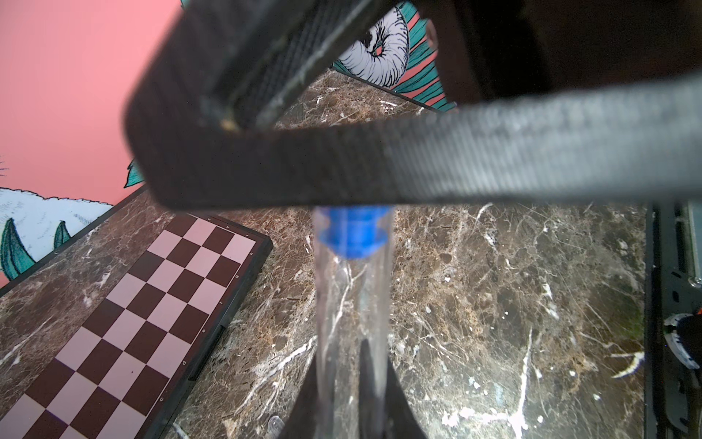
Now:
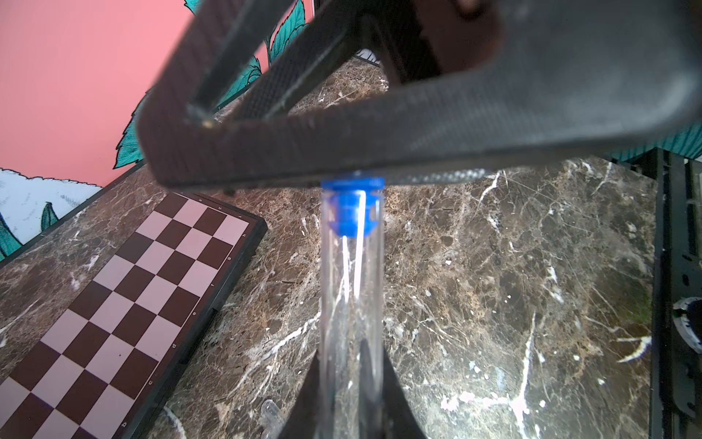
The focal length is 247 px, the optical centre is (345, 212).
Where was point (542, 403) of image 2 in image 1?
[540, 418]
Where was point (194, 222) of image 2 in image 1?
[203, 241]
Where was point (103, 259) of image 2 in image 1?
[114, 276]
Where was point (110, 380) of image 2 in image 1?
[122, 397]
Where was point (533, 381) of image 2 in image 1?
[531, 397]
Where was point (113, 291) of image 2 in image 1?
[125, 309]
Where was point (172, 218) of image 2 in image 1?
[182, 237]
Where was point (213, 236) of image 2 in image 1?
[221, 254]
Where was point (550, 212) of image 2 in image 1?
[544, 229]
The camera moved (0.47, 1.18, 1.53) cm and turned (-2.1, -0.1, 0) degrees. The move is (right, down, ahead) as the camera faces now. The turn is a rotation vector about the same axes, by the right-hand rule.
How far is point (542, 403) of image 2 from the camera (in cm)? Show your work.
Match in image 1: (540, 418)
Lens distortion: small, but non-square pixels can throw off triangulation
Depth by eye ≈ 25.6 cm
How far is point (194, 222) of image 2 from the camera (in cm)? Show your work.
Match in image 1: (203, 241)
Lens distortion: small
With the camera's turn undone = (203, 241) rotated by (2.1, 0.1, 0) degrees = (204, 232)
Shift in x = 204 - 194 = 10 px
Pixels from centre = 204 - 345 = -141 px
Depth = (focal length · move right - pixels from centre · move ahead) / shift = (247 · 0.47 - (-141) · 1.53) / 10 = (116.09 - (-215.73)) / 10 = 331.82 / 10 = 33.2 cm
